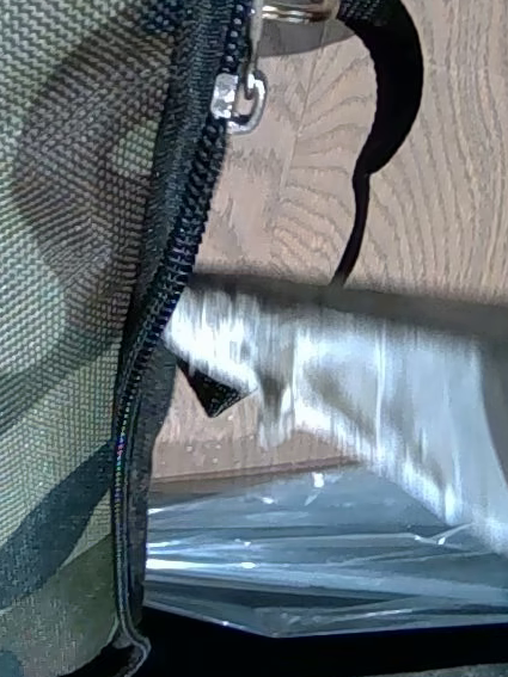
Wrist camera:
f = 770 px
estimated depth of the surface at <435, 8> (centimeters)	26.6
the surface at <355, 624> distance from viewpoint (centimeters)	53.3
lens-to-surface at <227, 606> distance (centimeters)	52.3
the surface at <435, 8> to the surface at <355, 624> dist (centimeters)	39.6
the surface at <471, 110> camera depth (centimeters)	30.9
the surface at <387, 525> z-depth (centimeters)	52.6
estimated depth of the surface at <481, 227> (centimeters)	36.9
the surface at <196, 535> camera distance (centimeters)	52.7
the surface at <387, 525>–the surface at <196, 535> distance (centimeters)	12.1
